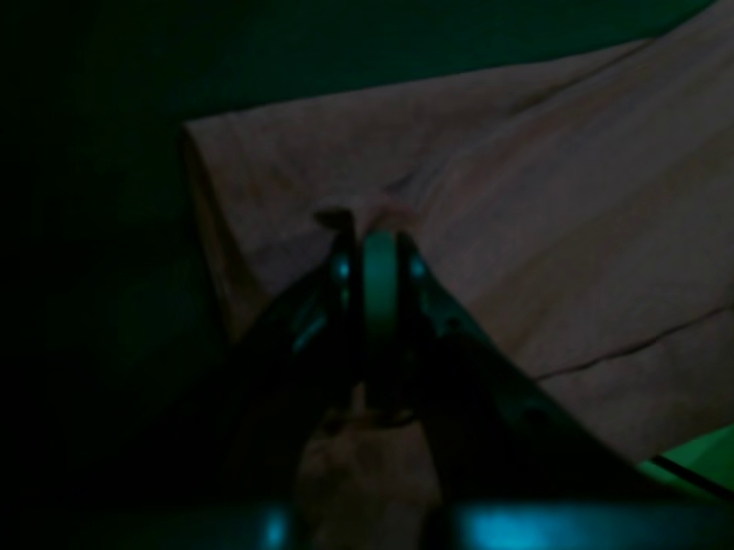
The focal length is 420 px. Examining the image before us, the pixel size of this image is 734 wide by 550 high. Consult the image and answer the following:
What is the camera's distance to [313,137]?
17.8 cm

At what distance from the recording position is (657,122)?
0.246 m

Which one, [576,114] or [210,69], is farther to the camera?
[576,114]

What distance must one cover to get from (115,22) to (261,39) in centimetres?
5.2

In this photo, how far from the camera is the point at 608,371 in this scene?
0.804 ft

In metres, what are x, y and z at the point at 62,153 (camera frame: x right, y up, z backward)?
(-0.111, 0.044, -0.151)

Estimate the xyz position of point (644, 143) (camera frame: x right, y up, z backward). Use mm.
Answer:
(164, 77, -243)

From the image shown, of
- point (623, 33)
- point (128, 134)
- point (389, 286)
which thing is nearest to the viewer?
point (389, 286)

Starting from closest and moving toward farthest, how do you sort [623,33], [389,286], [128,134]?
[389,286] < [128,134] < [623,33]

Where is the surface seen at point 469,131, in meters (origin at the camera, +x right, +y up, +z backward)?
(0.050, 0.070, -0.204)

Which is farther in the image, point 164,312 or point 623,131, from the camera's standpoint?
point 623,131

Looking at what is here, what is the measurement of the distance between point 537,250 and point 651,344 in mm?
109

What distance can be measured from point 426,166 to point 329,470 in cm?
14.9

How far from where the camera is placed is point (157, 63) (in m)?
0.158

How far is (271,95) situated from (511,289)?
148 mm

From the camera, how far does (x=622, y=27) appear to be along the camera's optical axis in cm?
22.5

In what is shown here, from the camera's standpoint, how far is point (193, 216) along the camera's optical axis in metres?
0.166

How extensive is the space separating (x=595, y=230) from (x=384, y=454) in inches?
6.69

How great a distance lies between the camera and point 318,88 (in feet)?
0.581

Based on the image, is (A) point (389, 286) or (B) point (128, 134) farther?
(B) point (128, 134)

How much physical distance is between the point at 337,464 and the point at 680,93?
292 millimetres

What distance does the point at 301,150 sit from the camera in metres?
0.176

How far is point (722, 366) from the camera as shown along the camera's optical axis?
0.271 meters
